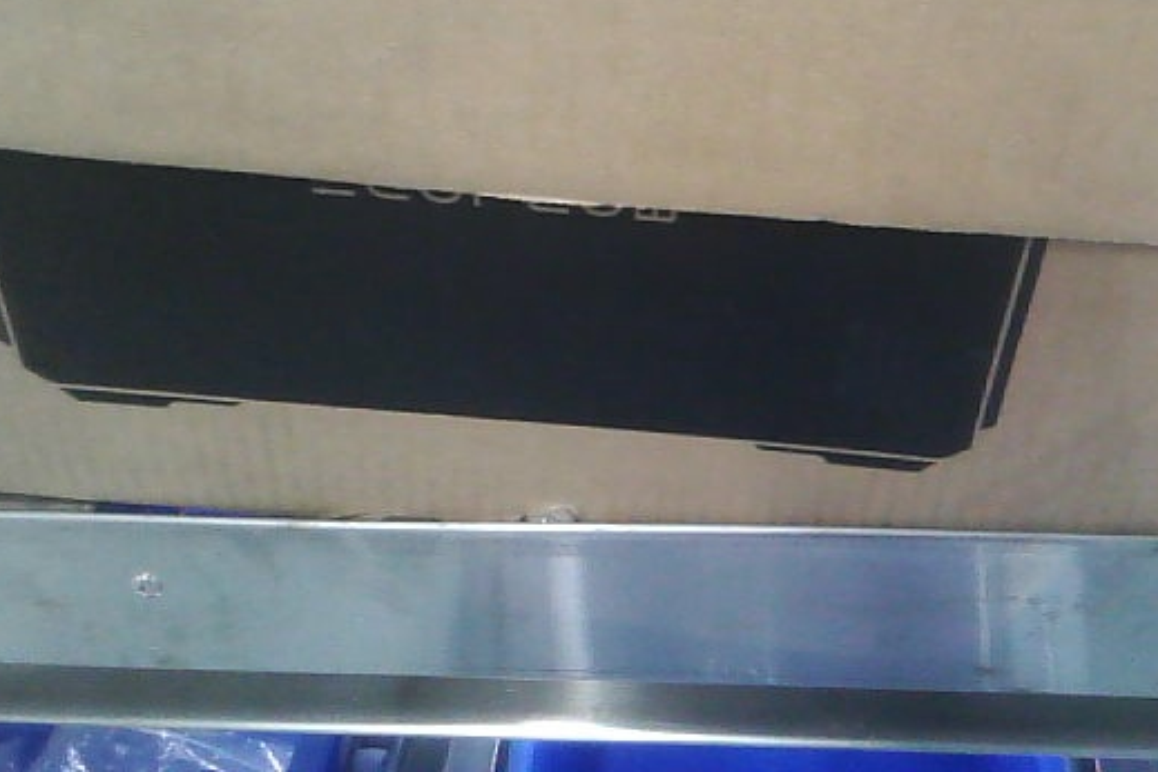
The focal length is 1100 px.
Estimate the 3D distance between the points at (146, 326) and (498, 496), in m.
0.100
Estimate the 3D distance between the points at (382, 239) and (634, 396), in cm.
7.4
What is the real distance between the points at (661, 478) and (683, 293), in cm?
6.0
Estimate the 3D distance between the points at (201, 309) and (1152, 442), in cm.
24.1
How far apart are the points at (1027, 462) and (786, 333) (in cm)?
7.5
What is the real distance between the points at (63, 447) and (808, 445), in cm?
20.1
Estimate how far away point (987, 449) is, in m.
0.283
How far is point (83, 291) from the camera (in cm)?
26.9
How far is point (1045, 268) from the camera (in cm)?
25.4
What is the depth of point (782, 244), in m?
0.255
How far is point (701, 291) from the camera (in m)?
0.262
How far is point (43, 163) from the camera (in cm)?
25.1
